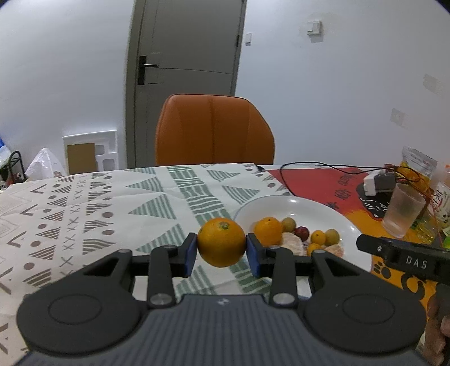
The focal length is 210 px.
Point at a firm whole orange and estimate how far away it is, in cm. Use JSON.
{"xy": [221, 239], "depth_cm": 13.6}
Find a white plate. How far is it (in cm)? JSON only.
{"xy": [310, 214], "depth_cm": 33.5}
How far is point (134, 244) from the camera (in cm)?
25.7
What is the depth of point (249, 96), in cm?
147.8
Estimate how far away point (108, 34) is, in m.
1.046
